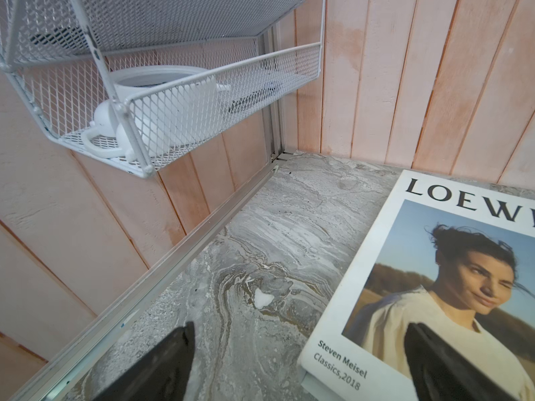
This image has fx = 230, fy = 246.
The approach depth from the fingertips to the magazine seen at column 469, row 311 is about 5.0 cm.
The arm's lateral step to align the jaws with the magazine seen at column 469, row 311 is 12.3 cm right.
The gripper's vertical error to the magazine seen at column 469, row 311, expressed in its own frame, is 5.0 cm down.
